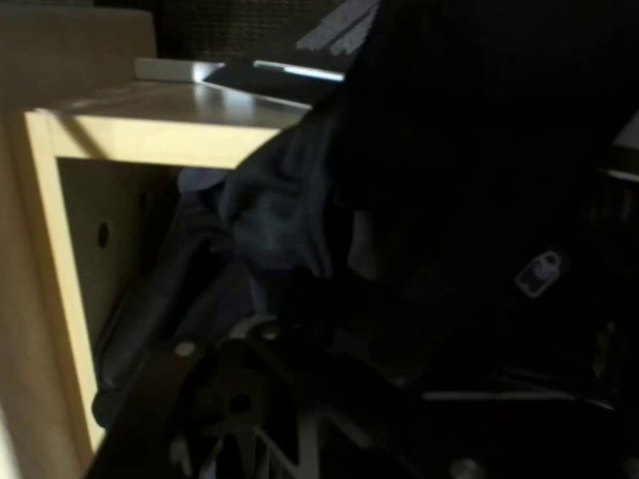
the pulled-out drawer @ column 147, row 141 z distance from camera - 139 mm.
point column 56, row 428 depth from viewpoint - 170 mm.
point-to-point distance the pulled-out drawer @ column 147, row 141–point column 209, row 129 - 18 mm.
estimated depth of point column 209, row 129 - 136 mm.
